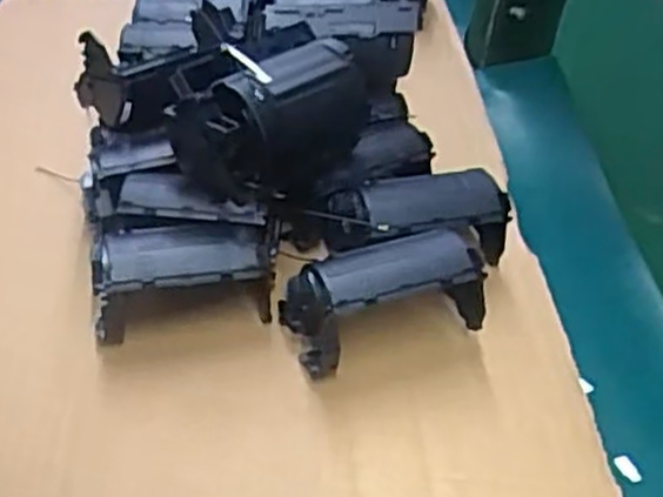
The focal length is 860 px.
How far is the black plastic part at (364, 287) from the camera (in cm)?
33.8
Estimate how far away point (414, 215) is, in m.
0.356
